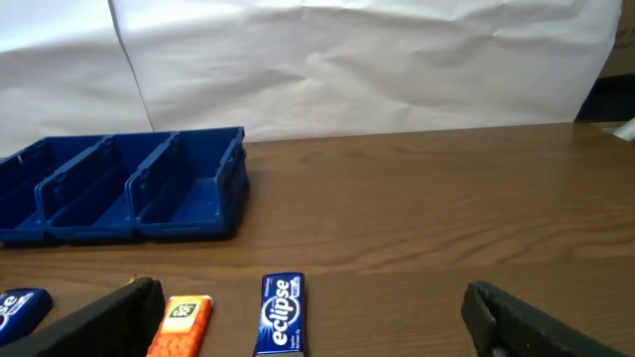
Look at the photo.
farther of the point at (29, 62) and the point at (269, 300)	The point at (29, 62)
camera range to the point at (620, 339)	0.249 meters
depth to the point at (229, 68)	0.545 meters
